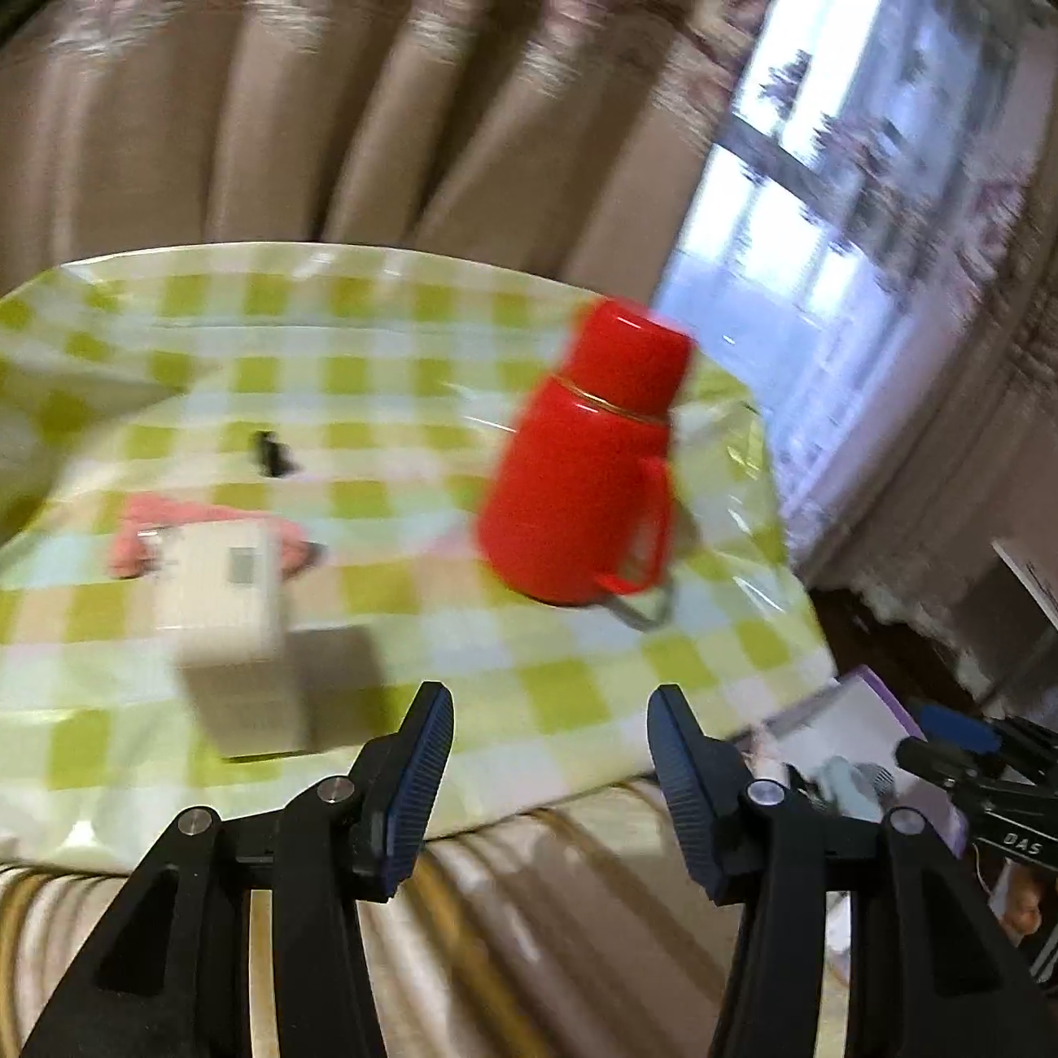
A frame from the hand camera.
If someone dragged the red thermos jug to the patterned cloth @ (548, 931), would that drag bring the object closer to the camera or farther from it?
closer
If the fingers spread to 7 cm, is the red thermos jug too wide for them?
Yes.
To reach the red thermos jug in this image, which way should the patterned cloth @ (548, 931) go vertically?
up
